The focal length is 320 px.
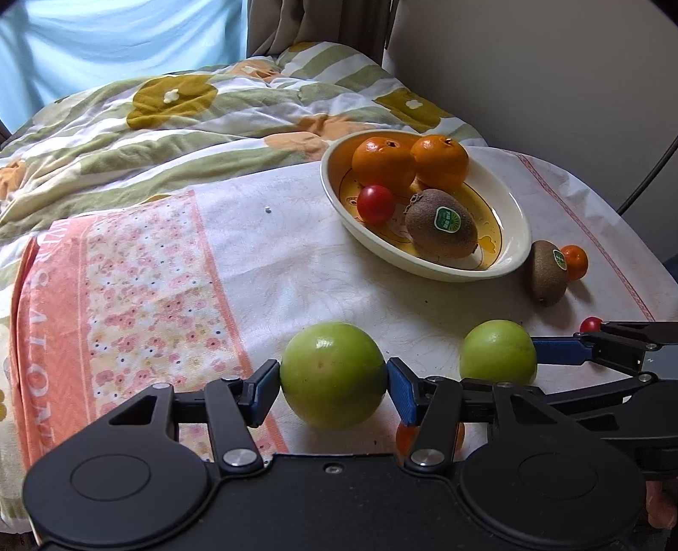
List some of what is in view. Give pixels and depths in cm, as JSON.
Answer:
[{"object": "green apple", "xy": [334, 374], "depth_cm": 12.1}]

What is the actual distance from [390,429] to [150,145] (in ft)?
2.329

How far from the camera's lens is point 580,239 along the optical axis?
0.332 metres

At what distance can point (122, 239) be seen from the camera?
21.9 centimetres

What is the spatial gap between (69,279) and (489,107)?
118.1 cm

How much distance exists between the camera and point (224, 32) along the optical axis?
3.277 feet

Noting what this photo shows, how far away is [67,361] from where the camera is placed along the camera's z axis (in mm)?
152

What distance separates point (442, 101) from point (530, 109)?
1.274 ft

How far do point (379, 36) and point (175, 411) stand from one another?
59.84 inches

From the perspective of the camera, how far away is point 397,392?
118 mm

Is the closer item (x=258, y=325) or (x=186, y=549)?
(x=186, y=549)

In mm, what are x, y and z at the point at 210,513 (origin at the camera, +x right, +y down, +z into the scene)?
(-23, 42, 41)

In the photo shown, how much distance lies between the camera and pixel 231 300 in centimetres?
20.5

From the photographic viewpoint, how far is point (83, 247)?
0.680 feet

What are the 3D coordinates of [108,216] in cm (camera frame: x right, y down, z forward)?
(-22.1, -6.0, 24.4)

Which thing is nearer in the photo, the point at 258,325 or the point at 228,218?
the point at 258,325

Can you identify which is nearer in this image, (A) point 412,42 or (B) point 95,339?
(B) point 95,339

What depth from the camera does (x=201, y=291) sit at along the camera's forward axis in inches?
8.09
